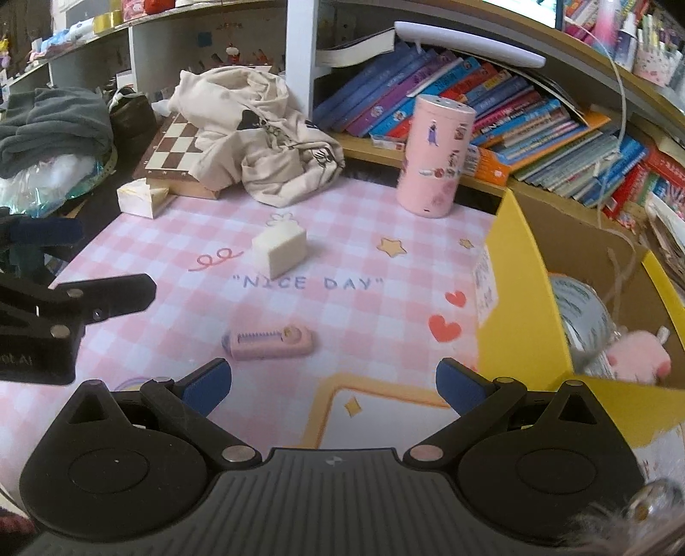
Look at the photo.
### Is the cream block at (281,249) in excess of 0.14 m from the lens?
Yes

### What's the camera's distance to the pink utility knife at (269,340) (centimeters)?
That's 26.3 cm.

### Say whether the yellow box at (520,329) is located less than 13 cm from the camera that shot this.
No

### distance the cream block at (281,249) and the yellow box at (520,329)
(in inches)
Around 9.0 in.

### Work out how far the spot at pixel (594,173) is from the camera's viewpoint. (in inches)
About 16.9 in.

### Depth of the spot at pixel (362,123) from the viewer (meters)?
Approximately 0.522 m.

